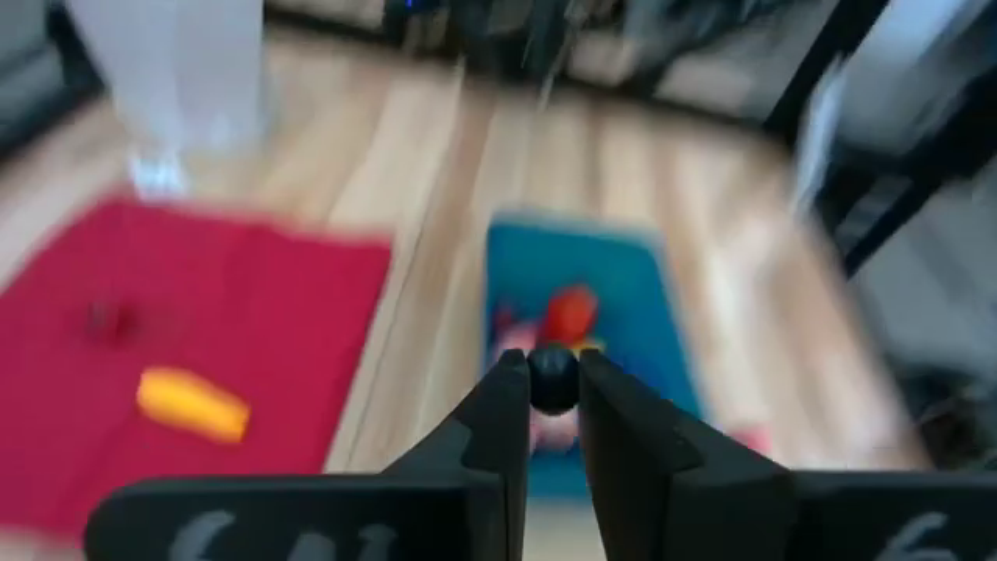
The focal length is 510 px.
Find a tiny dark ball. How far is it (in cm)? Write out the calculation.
Pixel: (552, 360)
Edge pixels: (552, 344), (556, 413)
Apparent span = √((556 − 552)² + (413 − 344)²) = 69 px
True span ≈ 1.4 cm
Distance from the camera = focal length × true span ÷ apparent span = 510 × 1.4 ÷ 69 = 10.3 cm
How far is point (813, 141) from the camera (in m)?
0.590
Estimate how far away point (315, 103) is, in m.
0.527
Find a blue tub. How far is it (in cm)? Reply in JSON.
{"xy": [549, 254], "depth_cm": 38.5}
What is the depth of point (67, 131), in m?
0.428
